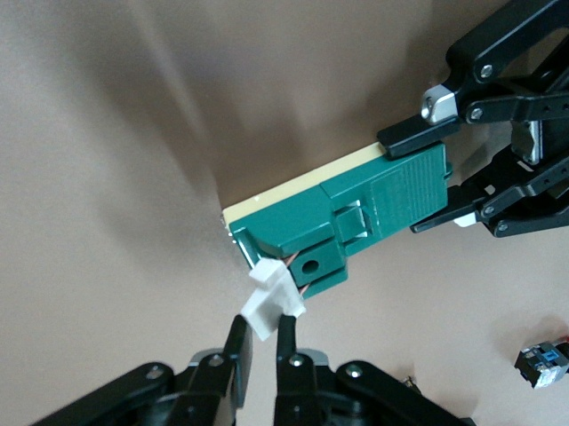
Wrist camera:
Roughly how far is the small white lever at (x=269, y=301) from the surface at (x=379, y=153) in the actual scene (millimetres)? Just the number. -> 97
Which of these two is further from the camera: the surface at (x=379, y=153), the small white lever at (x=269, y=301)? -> surface at (x=379, y=153)
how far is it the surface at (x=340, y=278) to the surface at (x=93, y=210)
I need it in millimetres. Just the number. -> 128
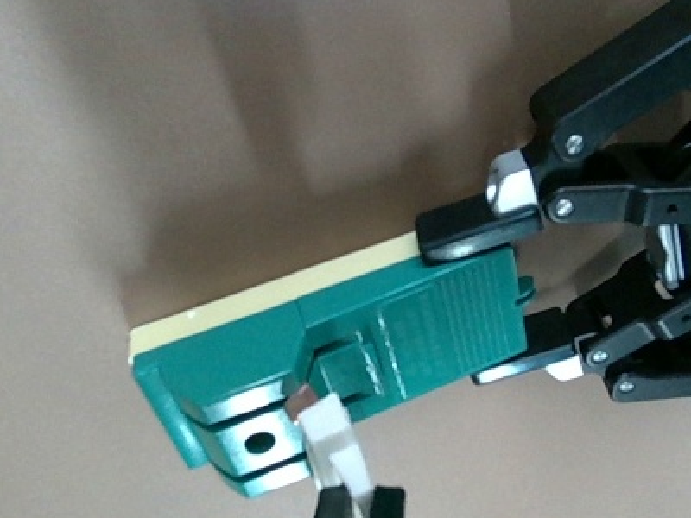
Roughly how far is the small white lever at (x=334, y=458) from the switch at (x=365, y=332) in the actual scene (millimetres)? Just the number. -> 55
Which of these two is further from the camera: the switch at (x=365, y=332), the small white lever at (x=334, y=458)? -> switch
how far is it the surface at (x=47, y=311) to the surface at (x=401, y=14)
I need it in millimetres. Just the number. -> 135
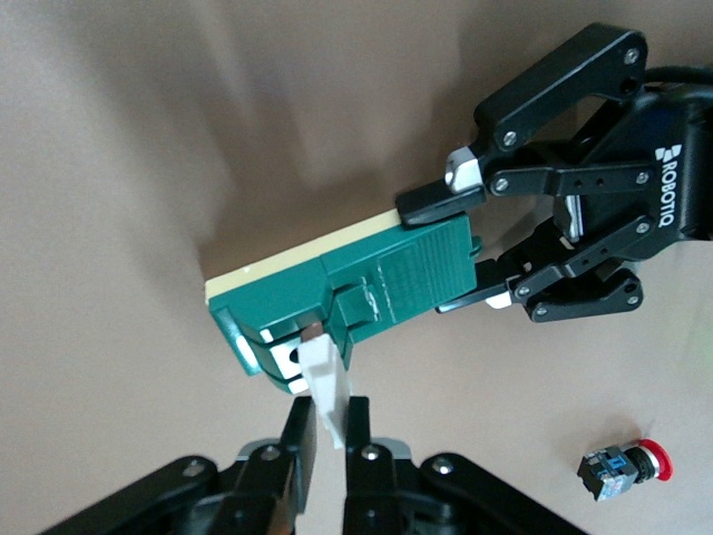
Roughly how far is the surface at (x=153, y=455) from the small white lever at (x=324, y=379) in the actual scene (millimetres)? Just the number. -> 164
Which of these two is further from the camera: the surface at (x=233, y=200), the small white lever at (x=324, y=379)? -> surface at (x=233, y=200)
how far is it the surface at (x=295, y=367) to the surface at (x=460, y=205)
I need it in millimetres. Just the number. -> 99
